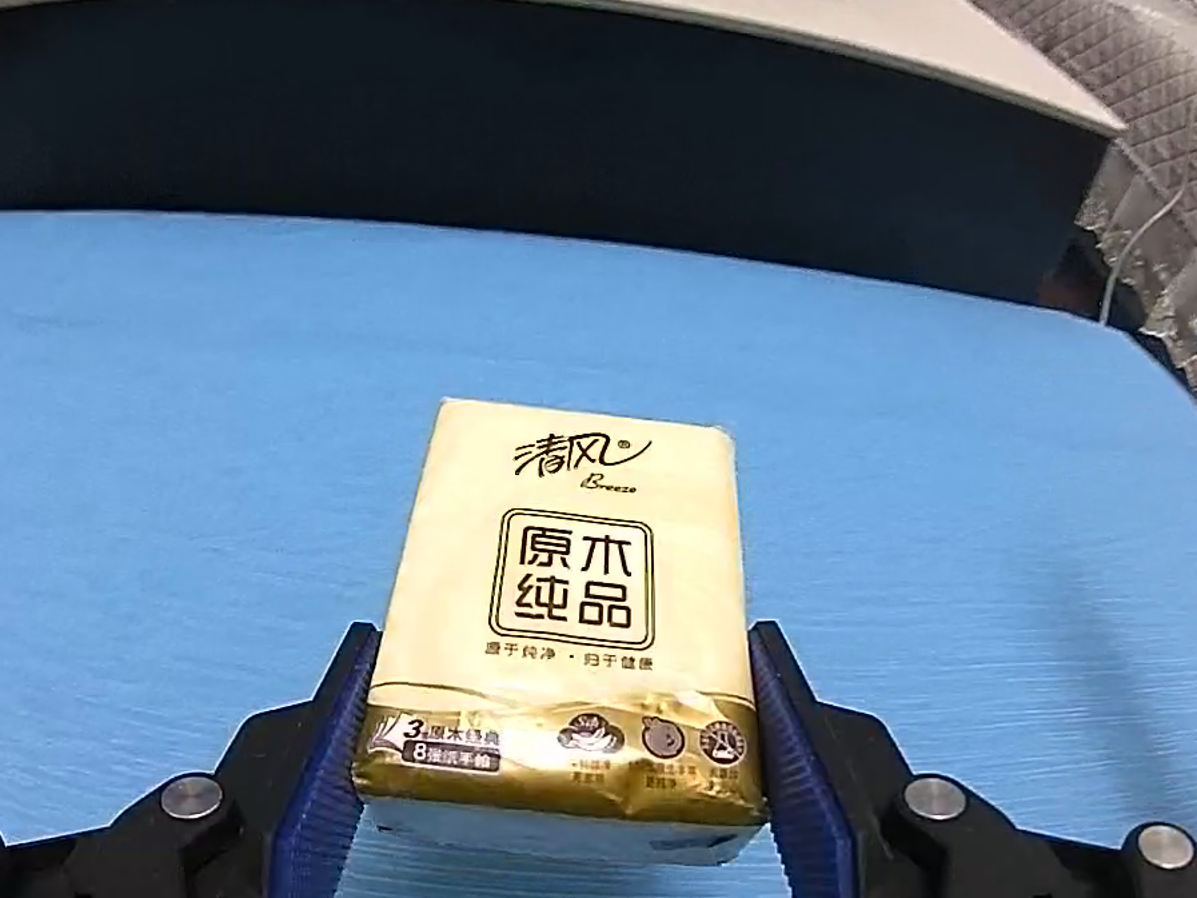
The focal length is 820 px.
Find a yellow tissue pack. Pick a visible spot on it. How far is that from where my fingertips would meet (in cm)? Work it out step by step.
Where the fingertips would meet: at (567, 648), depth ≈ 13.1 cm
Yellow tissue pack: at (563, 681), depth ≈ 10.3 cm
Ahead = object depth - fingertip depth = 10.3 - 13.1 = -2.8 cm
Right of the fingertips ≈ 0.0 cm
Down from the fingertips ≈ -0.3 cm
Total distance = √(ahead² + right² + down²) = √((-2.8)² + 0.0² + (-0.3)²) = 2.8 cm
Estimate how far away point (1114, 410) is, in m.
0.295
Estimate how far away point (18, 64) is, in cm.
26.6
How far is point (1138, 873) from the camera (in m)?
0.058
